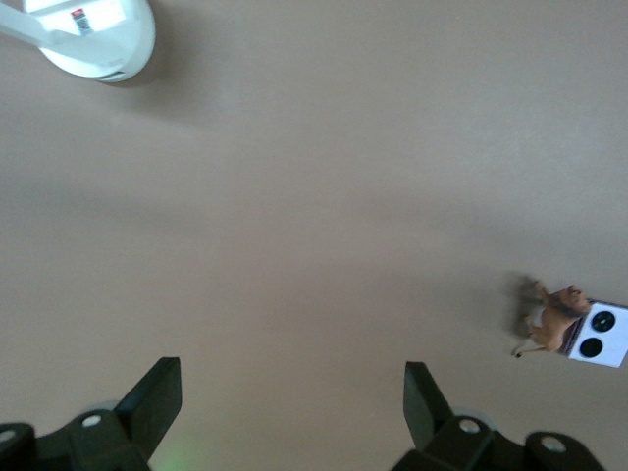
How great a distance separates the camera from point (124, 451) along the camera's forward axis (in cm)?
8.6

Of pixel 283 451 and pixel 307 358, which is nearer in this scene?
pixel 307 358

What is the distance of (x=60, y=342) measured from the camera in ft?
1.73

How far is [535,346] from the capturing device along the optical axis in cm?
52.4

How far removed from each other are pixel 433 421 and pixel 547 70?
46.0 cm

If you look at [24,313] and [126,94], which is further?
[24,313]

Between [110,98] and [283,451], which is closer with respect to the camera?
[110,98]

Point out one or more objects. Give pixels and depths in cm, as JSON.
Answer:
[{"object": "phone", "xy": [599, 335], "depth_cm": 48.9}, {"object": "lion", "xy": [558, 318], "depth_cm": 45.3}]

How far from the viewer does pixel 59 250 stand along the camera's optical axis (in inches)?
19.33

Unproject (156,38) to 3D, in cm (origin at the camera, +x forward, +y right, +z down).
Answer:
(42.6, -18.1, -22.7)

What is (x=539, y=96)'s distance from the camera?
1.432ft

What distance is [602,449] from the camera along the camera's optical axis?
571 mm

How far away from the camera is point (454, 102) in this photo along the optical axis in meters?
0.44

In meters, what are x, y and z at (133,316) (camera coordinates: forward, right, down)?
(0.514, -0.249, 0.104)

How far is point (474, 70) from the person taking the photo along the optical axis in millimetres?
430

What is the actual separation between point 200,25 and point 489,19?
320 millimetres

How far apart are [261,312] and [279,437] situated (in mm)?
205

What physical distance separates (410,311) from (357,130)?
0.25 meters
